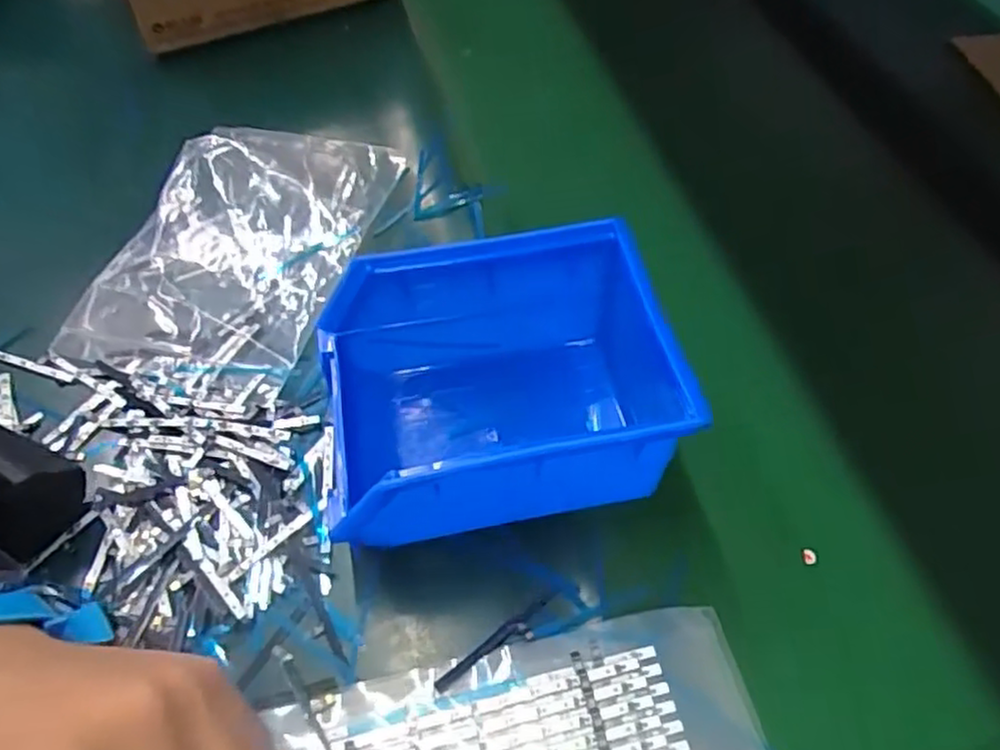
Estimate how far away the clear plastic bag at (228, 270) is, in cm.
38.1
